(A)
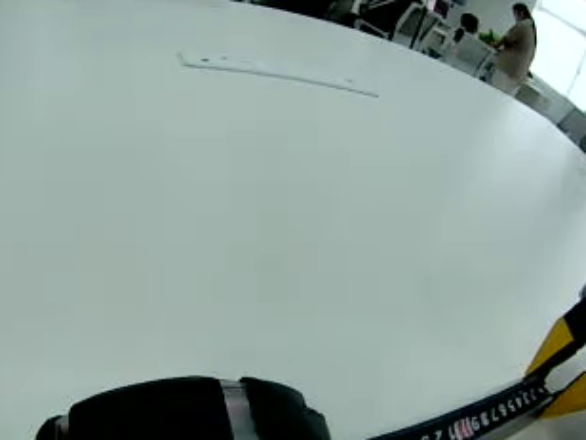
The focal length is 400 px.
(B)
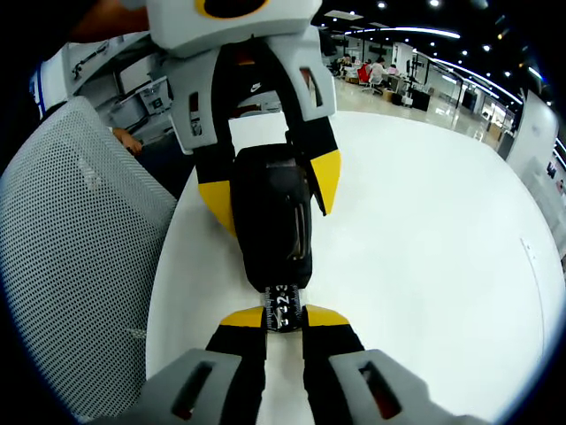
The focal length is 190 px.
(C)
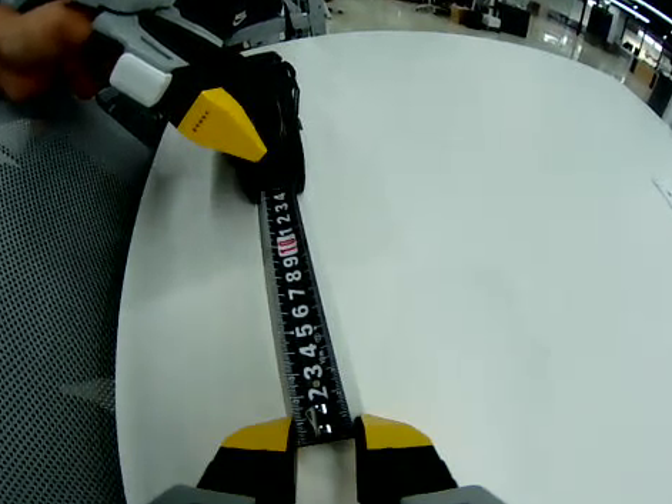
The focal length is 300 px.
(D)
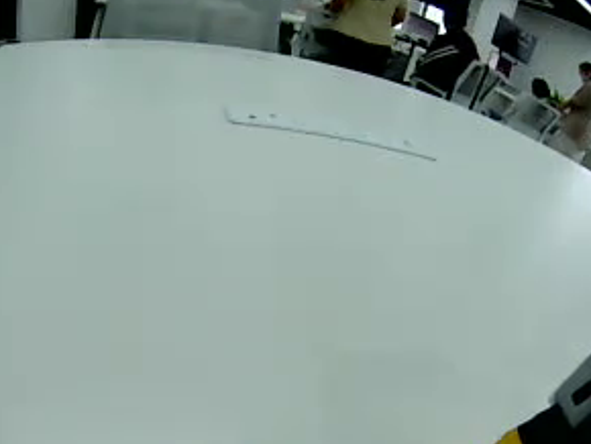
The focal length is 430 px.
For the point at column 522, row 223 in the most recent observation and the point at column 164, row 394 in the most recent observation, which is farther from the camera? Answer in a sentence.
Of the point at column 522, row 223 in the most recent observation and the point at column 164, row 394 in the most recent observation, the more distant from the viewpoint is the point at column 522, row 223 in the most recent observation.
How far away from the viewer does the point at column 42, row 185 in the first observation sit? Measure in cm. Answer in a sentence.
The camera sees the point at column 42, row 185 in the first observation at a depth of 22.6 centimeters.
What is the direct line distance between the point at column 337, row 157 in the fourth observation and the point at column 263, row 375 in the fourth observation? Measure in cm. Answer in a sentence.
The 3D distance between the point at column 337, row 157 in the fourth observation and the point at column 263, row 375 in the fourth observation comes to 28.9 centimeters.
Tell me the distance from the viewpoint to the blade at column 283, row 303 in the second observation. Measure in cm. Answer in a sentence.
From where the picture was taken, the blade at column 283, row 303 in the second observation is about 11.1 centimeters away.
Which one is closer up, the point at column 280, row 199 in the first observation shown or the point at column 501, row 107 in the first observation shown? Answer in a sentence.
Of the point at column 280, row 199 in the first observation shown and the point at column 501, row 107 in the first observation shown, nearest the camera position is the point at column 280, row 199 in the first observation shown.
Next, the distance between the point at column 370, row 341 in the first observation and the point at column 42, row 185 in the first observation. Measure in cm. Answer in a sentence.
The segment joining the point at column 370, row 341 in the first observation and the point at column 42, row 185 in the first observation has a length of 22.4 centimeters.
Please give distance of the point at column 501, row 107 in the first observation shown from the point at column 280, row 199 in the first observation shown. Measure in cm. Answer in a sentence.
As the crow flies, the point at column 501, row 107 in the first observation shown to the point at column 280, row 199 in the first observation shown is 75.2 centimeters.
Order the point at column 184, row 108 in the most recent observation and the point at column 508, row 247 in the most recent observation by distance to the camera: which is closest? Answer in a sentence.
Depth-wise, of the point at column 184, row 108 in the most recent observation and the point at column 508, row 247 in the most recent observation, the nearer is the point at column 508, row 247 in the most recent observation.
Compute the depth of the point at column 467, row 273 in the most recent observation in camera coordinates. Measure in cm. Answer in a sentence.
The point at column 467, row 273 in the most recent observation is at a depth of 32.0 centimeters.
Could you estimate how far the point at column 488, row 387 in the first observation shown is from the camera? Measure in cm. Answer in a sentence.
Relative to the camera, the point at column 488, row 387 in the first observation shown sits at a depth of 21.1 centimeters.
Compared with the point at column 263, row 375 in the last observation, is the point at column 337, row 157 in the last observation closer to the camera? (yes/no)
No.
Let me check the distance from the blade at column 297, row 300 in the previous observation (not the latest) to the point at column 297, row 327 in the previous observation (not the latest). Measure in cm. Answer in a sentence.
The blade at column 297, row 300 in the previous observation (not the latest) and the point at column 297, row 327 in the previous observation (not the latest) are 1.4 centimeters apart.
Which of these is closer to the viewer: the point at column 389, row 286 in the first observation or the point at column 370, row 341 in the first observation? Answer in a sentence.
Between the point at column 389, row 286 in the first observation and the point at column 370, row 341 in the first observation, the one more in the foreground is the point at column 370, row 341 in the first observation.
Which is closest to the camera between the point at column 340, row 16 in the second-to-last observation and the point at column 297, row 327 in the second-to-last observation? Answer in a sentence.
Out of the point at column 340, row 16 in the second-to-last observation and the point at column 297, row 327 in the second-to-last observation, closest to the camera is the point at column 297, row 327 in the second-to-last observation.
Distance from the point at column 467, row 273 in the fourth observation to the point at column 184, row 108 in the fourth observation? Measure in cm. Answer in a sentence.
The point at column 184, row 108 in the fourth observation and the point at column 467, row 273 in the fourth observation sit about 34.5 centimeters from each other.
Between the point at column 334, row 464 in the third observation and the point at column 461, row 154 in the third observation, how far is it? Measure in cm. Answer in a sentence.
distance from the point at column 461, row 154 in the third observation to the point at column 334, row 464 in the third observation is roughly 22.8 centimeters
